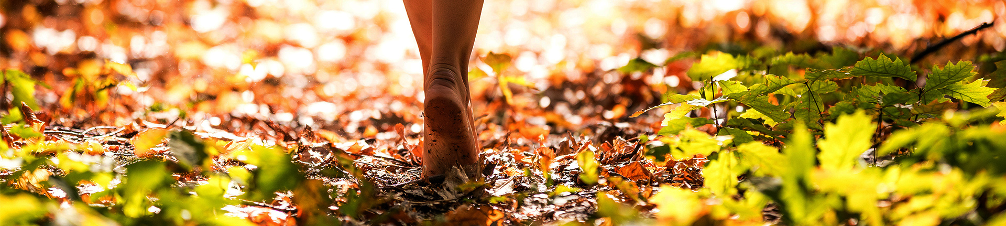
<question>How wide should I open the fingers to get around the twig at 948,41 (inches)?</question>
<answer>0.3</answer>
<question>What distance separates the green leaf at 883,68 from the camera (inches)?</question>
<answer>28.4</answer>
